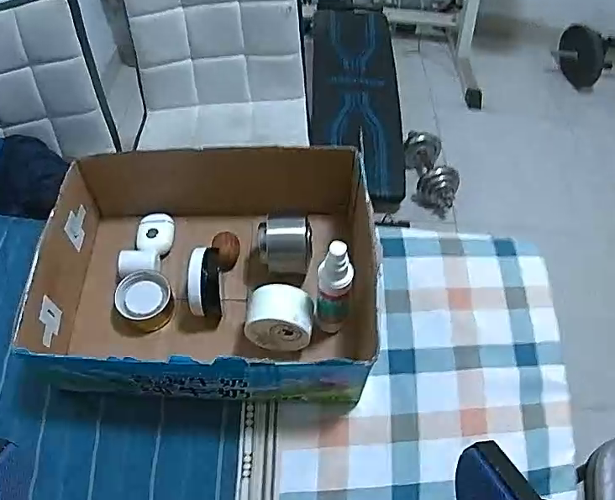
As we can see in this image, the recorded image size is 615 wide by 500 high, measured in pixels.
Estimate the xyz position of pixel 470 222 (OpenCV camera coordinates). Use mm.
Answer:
(530, -95, 1614)

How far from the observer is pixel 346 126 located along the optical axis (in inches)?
64.58

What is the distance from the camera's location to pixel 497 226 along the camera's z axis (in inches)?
63.30

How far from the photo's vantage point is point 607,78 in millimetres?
2208

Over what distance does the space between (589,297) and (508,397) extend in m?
1.163

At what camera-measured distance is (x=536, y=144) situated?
1.857 metres

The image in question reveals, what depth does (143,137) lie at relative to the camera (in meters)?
1.202

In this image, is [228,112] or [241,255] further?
[228,112]

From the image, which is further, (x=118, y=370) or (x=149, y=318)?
(x=149, y=318)

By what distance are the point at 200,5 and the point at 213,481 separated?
1.003m

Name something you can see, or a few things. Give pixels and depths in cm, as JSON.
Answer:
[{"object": "checked cloth", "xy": [421, 482], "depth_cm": 47.4}]

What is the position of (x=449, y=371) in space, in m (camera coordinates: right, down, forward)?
(0.157, 0.130, 0.540)

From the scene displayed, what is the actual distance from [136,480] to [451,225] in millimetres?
1337

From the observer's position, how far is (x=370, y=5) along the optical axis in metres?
2.068

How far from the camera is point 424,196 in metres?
1.618

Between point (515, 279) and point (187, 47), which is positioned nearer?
point (515, 279)

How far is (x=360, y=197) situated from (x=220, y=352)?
0.226 metres

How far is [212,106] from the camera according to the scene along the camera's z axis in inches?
49.72
